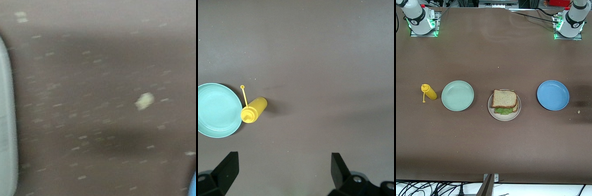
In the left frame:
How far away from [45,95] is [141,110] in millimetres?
108

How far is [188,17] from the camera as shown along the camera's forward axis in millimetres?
349

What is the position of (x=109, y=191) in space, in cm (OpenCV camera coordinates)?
(1.4, 11.7, 41.6)

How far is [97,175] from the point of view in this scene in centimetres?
41.1

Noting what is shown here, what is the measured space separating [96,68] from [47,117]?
8.0 centimetres

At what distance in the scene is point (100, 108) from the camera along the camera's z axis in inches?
15.19

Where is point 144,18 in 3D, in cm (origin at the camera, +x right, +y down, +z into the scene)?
(4.7, -7.9, 35.4)

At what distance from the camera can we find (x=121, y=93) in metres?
0.38

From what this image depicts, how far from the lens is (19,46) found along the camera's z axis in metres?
0.38

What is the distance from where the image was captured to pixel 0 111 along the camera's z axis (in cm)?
35.0

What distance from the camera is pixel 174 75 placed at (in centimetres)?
36.7

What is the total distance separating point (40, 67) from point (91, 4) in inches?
3.35

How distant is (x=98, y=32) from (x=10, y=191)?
210 millimetres

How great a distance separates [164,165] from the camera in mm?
398

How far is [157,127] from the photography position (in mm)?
386

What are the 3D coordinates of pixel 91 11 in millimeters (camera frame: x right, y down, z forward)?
(-7, -86, 357)

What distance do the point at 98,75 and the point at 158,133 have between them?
95 mm

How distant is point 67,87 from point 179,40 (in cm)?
13.0
